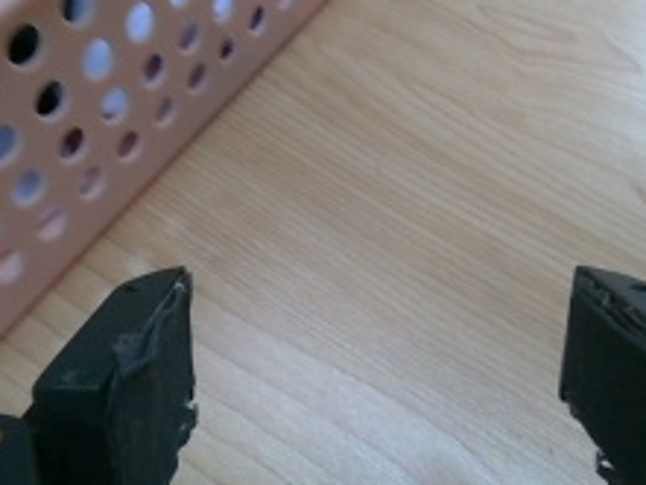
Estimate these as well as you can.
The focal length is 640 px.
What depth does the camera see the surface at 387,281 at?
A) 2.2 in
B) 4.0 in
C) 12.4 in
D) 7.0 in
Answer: D)
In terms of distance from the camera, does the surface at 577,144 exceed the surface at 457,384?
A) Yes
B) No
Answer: A)
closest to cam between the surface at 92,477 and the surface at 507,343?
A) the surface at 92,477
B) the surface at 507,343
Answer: A)
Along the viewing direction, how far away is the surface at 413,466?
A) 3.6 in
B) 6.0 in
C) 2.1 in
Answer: B)
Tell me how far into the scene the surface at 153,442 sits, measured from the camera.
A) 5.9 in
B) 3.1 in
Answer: B)
